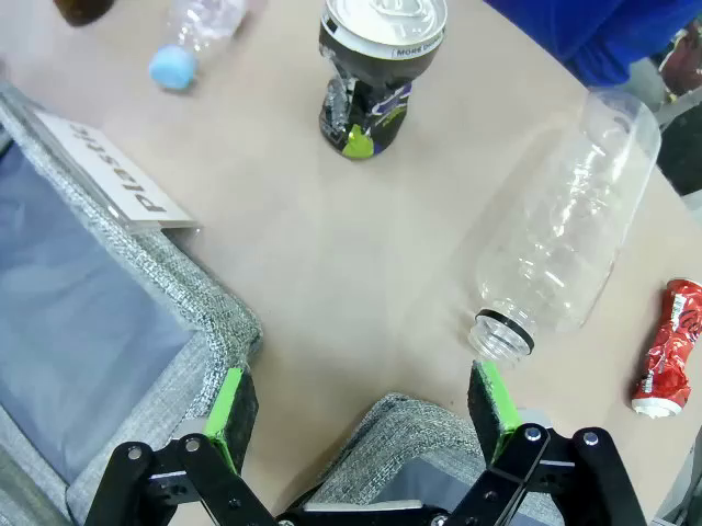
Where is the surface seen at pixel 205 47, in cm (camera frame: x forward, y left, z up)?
(25.0, 10.9, 16.6)

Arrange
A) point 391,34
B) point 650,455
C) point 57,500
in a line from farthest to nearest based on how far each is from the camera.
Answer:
1. point 650,455
2. point 57,500
3. point 391,34

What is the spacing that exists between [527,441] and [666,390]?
272mm

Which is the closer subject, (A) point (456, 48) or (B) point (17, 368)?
(B) point (17, 368)

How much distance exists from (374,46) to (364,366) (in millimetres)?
185

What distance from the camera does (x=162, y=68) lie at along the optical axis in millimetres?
218

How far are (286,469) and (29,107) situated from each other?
277mm

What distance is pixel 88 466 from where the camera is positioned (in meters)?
0.20

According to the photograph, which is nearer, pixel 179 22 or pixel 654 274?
pixel 179 22

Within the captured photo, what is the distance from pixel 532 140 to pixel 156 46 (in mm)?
314

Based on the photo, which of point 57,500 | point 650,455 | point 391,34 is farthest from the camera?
point 650,455

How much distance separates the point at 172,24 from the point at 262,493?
354 millimetres

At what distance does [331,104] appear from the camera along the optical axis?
8.87 inches

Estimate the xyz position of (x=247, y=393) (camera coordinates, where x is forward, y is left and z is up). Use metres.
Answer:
(0.129, 0.036, -0.042)

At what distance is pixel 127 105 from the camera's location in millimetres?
246

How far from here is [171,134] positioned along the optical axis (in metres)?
0.25

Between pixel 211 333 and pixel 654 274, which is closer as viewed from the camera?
pixel 211 333

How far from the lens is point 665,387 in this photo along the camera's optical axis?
24.6 cm

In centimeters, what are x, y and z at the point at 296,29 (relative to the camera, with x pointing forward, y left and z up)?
(27.3, 4.4, 19.2)

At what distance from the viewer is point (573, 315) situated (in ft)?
0.69

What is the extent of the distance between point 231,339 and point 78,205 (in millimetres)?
87

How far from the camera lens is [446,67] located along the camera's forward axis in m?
0.29

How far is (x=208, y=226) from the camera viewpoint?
24.5 cm
